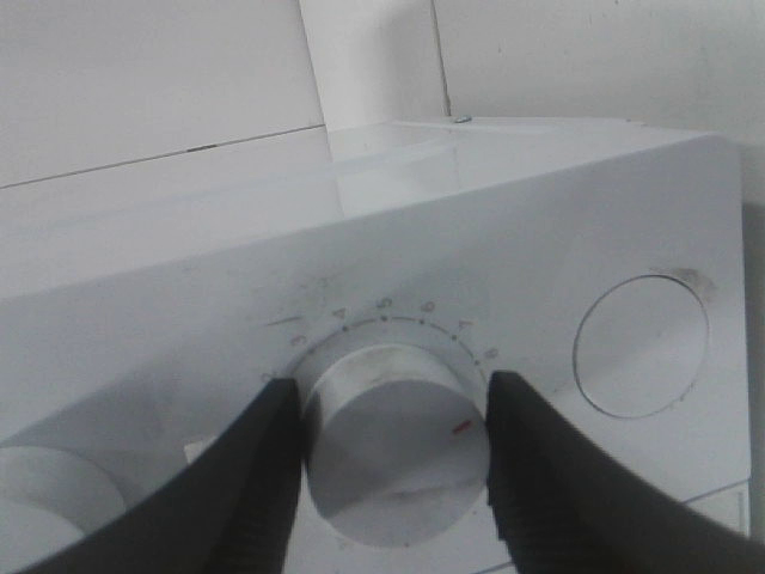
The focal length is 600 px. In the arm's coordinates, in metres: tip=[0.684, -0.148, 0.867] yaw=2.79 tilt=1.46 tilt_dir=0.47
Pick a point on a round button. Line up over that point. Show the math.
Round button: pixel (640, 346)
Where the gripper would land: (383, 421)
Offset right in the image ≈ -0.008 m (as if seen from straight overhead; perspective puts the point's pixel right of the landing spot)
Offset up in the image ≈ -0.009 m (as if seen from straight overhead; perspective puts the point's pixel above the landing spot)
Image right, in the arm's axes = (cos(yaw), sin(yaw)) = (cos(2.79), sin(2.79)) = (-0.939, 0.344)
Image up, in the arm's axes = (-sin(yaw), cos(yaw)) = (-0.344, -0.939)
Move = offset right × image right + offset up × image up = -0.008 × (-0.939, 0.344) + (-0.009) × (-0.344, -0.939) = (0.011, 0.006) m
Target = tip + move = (0.684, -0.148) + (0.011, 0.006) = (0.695, -0.142) m
Length of the move = √(0.011² + 0.006²) = 0.013 m
Already lined up (within 0.02 m)? 0.013 < 0.02, so yes
